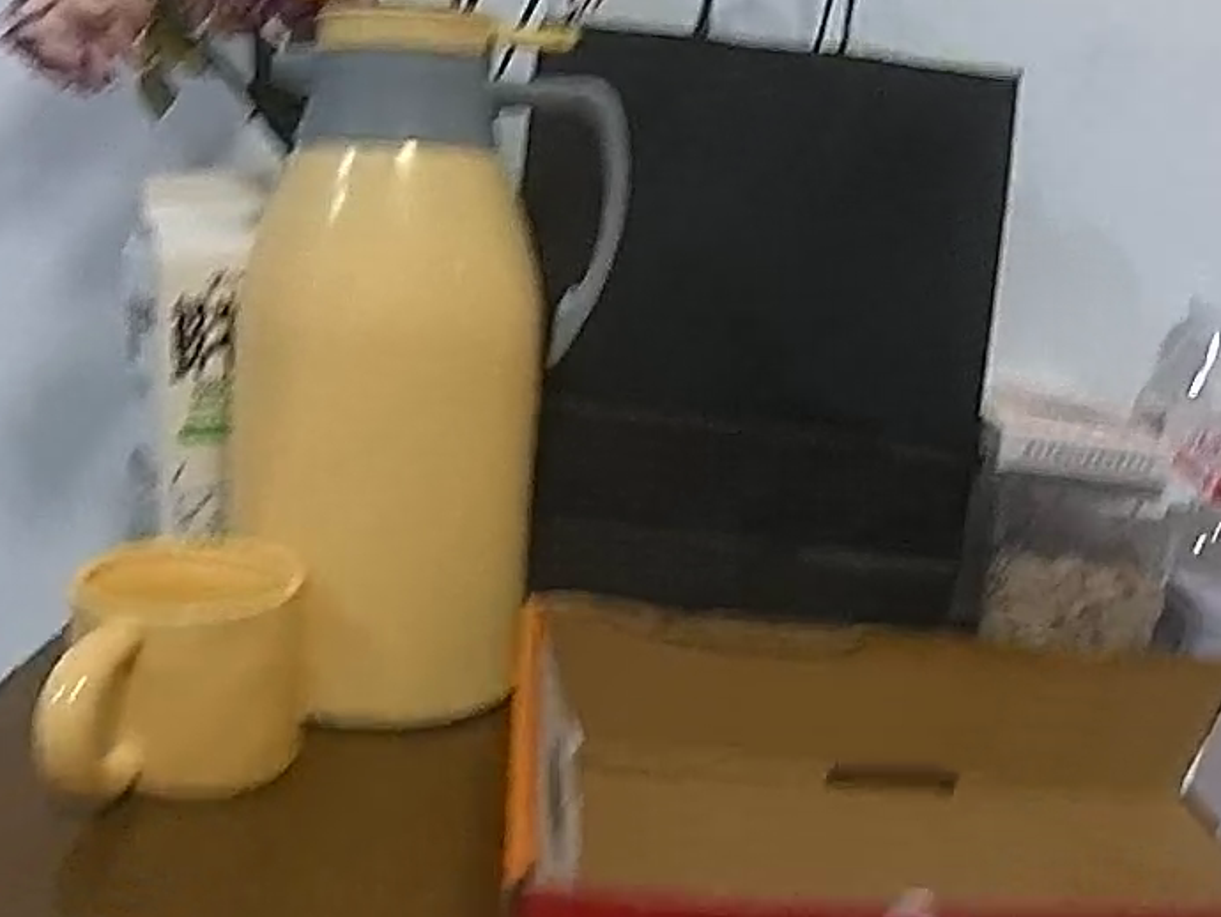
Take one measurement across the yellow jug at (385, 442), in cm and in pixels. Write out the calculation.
Real size ≈ 31.4 cm
Edges: (318, 718), (490, 20)
Size in pixels = √((490 - 318)² + (718 - 20)²) = 719 px
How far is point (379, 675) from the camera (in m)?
0.571
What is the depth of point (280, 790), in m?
0.518
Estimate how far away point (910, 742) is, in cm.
55.9
